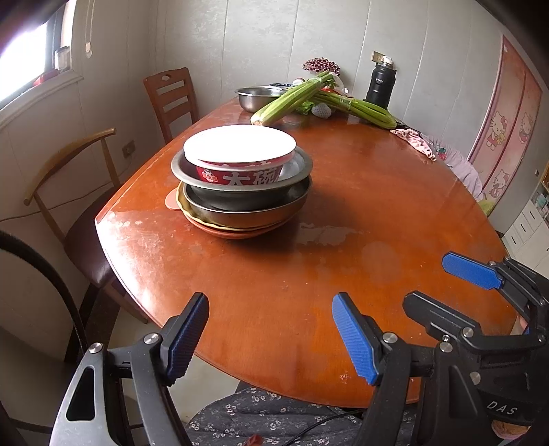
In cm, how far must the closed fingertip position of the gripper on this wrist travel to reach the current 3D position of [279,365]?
6.4

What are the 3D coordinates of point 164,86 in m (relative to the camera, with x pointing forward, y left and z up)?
(0.780, 0.567, 0.803)

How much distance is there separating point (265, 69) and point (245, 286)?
1.260m

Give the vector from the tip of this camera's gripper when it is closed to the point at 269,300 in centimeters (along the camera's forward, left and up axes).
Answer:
(4.9, 0.2, -1.8)

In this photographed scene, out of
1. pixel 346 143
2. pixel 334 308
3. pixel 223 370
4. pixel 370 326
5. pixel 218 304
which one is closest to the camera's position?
pixel 370 326

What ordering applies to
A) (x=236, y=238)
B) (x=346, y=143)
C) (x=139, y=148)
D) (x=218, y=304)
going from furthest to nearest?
(x=139, y=148) → (x=346, y=143) → (x=236, y=238) → (x=218, y=304)

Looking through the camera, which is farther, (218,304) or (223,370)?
(218,304)

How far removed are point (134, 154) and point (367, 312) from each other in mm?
1360

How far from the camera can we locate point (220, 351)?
5.73 inches

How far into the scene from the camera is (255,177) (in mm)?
160

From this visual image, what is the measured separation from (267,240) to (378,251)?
13.3 centimetres

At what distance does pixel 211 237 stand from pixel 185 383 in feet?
2.724

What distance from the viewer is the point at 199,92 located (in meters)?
1.038

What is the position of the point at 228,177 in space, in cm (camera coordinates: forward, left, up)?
(15.7, 3.4, 4.9)

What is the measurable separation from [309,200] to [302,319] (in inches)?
6.42

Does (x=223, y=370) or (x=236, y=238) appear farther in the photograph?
(x=236, y=238)

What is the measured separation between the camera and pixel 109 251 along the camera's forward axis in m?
0.191

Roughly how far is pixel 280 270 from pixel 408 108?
1448mm

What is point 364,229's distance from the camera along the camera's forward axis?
0.825 feet

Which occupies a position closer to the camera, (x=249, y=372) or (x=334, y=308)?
(x=334, y=308)

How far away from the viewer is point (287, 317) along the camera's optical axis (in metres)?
0.171

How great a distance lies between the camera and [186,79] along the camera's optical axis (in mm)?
924

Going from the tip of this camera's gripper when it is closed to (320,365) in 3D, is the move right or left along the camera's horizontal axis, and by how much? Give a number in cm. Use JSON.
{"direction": "right", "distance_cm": 3.9}

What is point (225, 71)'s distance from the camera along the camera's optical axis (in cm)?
93.5

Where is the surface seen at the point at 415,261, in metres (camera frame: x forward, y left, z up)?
(0.225, -0.183, -0.027)

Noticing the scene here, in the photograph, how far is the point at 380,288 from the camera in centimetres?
19.6

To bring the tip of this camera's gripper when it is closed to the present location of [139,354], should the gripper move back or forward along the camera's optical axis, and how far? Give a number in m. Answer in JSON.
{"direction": "back", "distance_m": 0.069}
